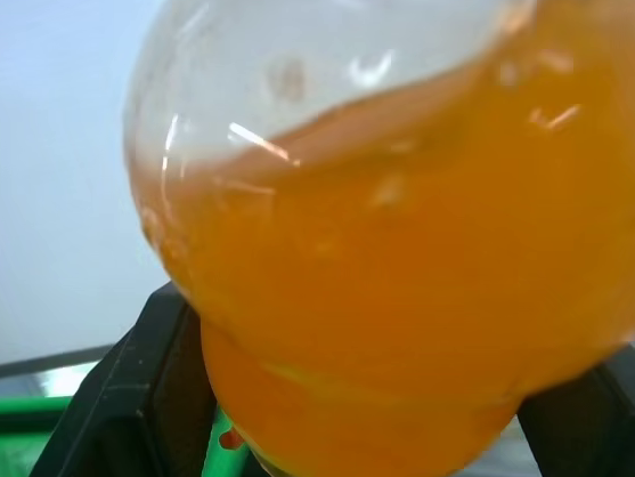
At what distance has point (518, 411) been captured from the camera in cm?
7.9

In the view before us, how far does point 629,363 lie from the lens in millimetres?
73

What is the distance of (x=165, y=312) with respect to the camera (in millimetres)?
71

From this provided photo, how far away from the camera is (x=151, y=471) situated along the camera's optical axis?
63 millimetres

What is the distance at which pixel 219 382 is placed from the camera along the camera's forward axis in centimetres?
7.5

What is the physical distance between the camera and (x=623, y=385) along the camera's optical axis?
6.7 cm

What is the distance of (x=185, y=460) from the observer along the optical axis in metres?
0.07

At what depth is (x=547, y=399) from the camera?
0.07m

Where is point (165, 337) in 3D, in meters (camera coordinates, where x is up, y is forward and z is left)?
(-0.015, 0.068, 0.023)

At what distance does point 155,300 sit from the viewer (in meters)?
0.07
